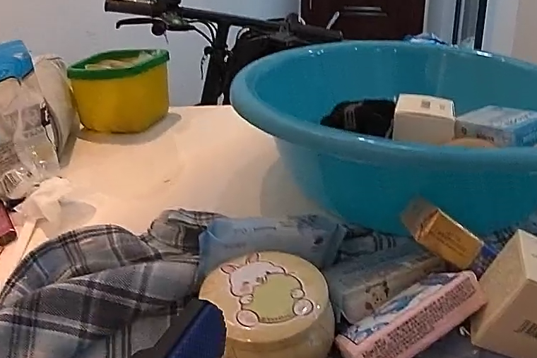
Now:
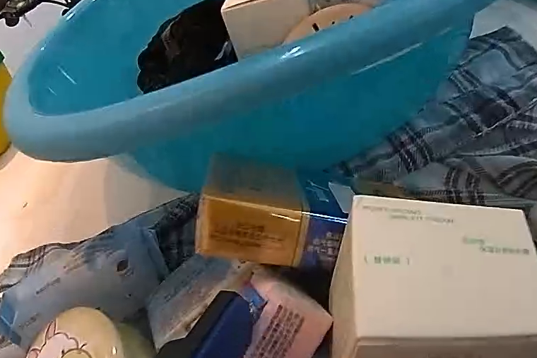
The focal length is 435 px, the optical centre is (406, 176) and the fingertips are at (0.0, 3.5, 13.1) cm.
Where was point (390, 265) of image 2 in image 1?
out of view
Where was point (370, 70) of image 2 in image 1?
[498, 181]
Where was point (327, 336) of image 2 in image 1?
[483, 305]
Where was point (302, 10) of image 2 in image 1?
[450, 133]
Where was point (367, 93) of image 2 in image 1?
[492, 197]
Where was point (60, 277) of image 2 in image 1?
[276, 227]
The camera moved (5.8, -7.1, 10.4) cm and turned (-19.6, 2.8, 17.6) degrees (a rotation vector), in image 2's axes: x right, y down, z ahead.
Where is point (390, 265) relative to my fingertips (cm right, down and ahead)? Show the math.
Same point in image 1: out of view, so can't triangulate
Estimated depth ≈ 10.2 cm
Right of the camera = (x − centre x) × depth / focal length = (390 − 406) × 10.2 / 435 = -0.4 cm
Down from the camera = (y − centre y) × depth / focal length = (265 − 176) × 10.2 / 435 = 2.1 cm
Offset = (right, down, depth) − fingertips = (-0.4, 2.1, 10.2) − (0.0, 3.5, 13.1) = (-0.4, -1.4, -2.9) cm
If I closed now, would that point be between the fingertips? no
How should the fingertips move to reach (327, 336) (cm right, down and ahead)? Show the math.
Same point in image 1: (483, 305)
Lens distortion: small
With the camera's turn undone = (483, 305) rotated by (19.6, -2.8, -17.6) degrees = (471, 130)
Shift in y = 130 − 336 = -206 px
Pixels from centre = 130 − 176 = -46 px
Depth = (focal length × move down − pixels from centre × move ahead) / shift = (435 × (-7.1) − (-46) × 10.4) / (-206) = (-3088.5 − (-478.4)) / (-206) = -2610.1 / (-206) = 12.7 cm
Right of the camera ≈ -2.4 cm
Down from the camera ≈ 5.0 cm
Offset = (right, down, depth) − fingertips = (-2.4, 5.0, 12.7) − (0.0, 3.5, 13.1) = (-2.4, 1.5, -0.4) cm
If I closed now, would that point be between the fingertips? maybe
